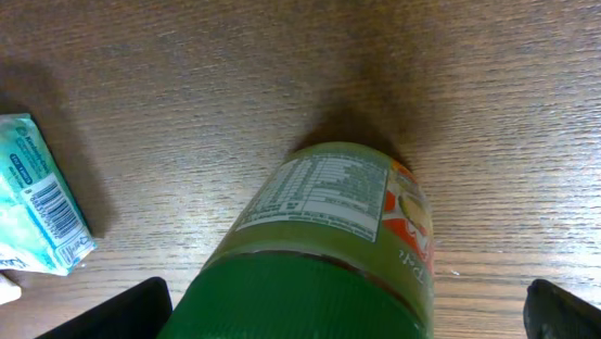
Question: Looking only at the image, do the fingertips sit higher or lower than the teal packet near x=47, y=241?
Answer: Lower

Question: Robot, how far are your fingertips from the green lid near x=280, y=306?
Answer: Roughly 35 mm

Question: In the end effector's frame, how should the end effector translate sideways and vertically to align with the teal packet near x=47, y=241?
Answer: 138 mm to the left; 27 mm down

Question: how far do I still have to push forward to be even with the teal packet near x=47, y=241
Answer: Roughly 61 mm

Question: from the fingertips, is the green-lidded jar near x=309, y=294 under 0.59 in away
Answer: No

